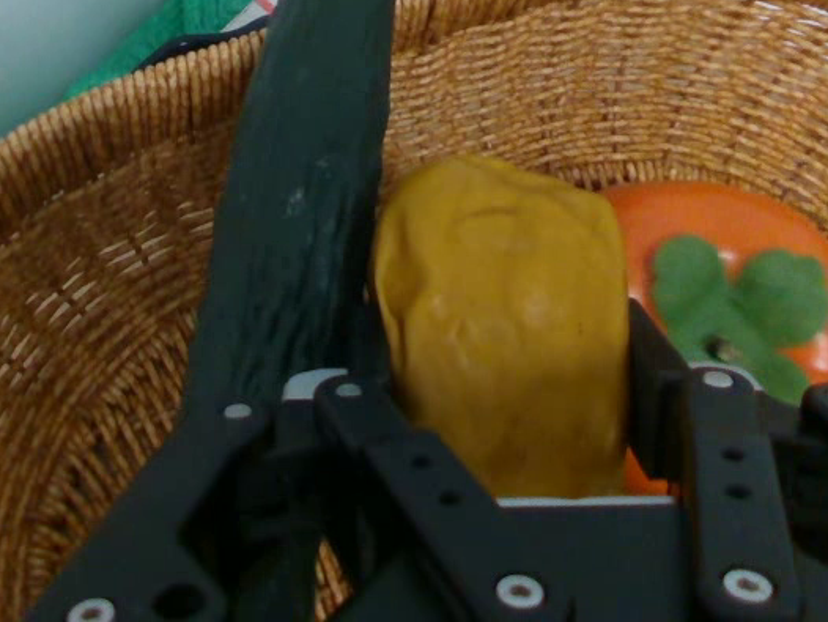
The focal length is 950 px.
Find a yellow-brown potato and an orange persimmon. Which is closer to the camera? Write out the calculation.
Yellow-brown potato: at (506, 317), depth ≈ 16.2 cm
Orange persimmon: at (735, 277), depth ≈ 22.2 cm
Compare the depths: 16.2 < 22.2
Closer to the camera: yellow-brown potato
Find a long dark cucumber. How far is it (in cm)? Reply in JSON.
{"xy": [309, 167], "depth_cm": 20.3}
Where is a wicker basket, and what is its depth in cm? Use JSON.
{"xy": [40, 323], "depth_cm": 25.6}
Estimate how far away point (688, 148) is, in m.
0.30
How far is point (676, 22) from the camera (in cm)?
26.9
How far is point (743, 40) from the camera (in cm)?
27.5
